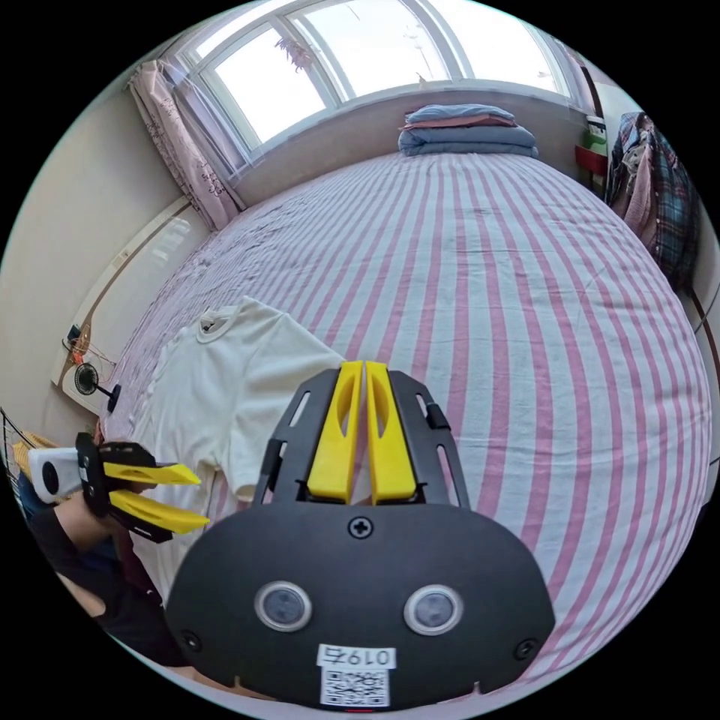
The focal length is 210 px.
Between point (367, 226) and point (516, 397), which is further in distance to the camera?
point (367, 226)

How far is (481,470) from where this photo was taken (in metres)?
0.13

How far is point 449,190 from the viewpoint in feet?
1.22

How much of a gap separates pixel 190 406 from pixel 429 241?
1.652 ft

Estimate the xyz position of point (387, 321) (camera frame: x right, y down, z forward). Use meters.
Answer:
(0.031, -0.050, 0.239)

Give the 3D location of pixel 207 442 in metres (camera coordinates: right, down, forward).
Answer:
(-0.219, 0.111, 0.242)

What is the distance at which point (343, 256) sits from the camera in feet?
1.16

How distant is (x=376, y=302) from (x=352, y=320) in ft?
0.13

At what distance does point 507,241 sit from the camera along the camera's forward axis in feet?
0.77

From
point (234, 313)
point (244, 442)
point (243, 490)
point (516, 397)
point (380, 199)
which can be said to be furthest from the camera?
point (380, 199)

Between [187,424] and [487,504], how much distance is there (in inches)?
17.27

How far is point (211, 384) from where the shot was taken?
314mm

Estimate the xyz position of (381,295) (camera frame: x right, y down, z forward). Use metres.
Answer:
(0.027, -0.089, 0.265)

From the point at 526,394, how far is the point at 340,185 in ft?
3.15

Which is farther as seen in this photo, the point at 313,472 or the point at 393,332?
the point at 393,332

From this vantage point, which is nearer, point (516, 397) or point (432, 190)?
point (516, 397)

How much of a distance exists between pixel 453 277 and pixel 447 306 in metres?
0.05

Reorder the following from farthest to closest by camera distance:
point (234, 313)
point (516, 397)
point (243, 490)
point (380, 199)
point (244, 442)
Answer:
point (380, 199), point (234, 313), point (244, 442), point (243, 490), point (516, 397)

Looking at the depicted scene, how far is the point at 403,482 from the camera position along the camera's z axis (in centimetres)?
6.1

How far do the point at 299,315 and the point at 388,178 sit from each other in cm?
61.9

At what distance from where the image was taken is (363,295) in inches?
10.94

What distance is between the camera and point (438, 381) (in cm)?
18.1

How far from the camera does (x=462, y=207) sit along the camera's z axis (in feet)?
1.04
